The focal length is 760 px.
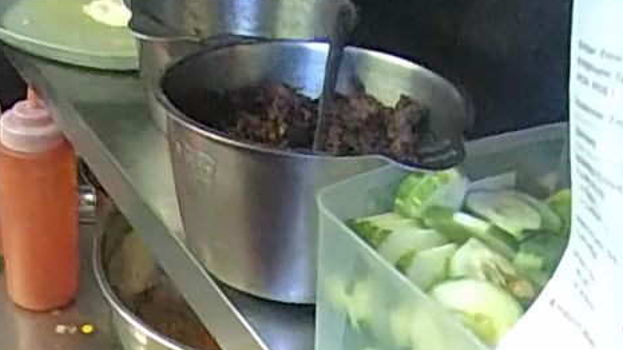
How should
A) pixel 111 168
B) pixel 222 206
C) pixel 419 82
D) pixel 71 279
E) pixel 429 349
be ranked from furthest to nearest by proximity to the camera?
1. pixel 71 279
2. pixel 111 168
3. pixel 419 82
4. pixel 222 206
5. pixel 429 349

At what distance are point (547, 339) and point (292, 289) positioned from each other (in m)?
0.180

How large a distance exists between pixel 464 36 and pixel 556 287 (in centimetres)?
58.4

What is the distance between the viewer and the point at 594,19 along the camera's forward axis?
0.198m

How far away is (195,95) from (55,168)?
28.6 cm

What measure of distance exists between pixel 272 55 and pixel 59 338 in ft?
1.468

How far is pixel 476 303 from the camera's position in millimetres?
295

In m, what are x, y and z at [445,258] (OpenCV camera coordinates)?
(0.055, 0.035, 0.314)

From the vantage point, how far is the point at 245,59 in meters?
0.472

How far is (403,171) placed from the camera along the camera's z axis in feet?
1.131

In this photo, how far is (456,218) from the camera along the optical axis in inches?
12.72

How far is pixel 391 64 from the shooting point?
1.580 ft

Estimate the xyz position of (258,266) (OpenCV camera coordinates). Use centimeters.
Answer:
(-2.8, 4.9, 40.2)

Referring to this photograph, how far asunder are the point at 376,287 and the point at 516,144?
0.139 meters

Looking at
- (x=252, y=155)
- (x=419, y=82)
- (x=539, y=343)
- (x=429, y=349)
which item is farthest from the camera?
(x=419, y=82)

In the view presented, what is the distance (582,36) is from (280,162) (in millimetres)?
162

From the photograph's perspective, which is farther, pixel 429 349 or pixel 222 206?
pixel 222 206

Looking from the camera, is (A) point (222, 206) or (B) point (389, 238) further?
(A) point (222, 206)

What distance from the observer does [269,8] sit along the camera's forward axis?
0.613 m

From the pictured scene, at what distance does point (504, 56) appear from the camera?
810 mm

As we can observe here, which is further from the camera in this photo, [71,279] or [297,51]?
[71,279]

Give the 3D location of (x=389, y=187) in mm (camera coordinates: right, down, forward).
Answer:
(35, 6, 347)

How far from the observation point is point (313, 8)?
58.6 cm
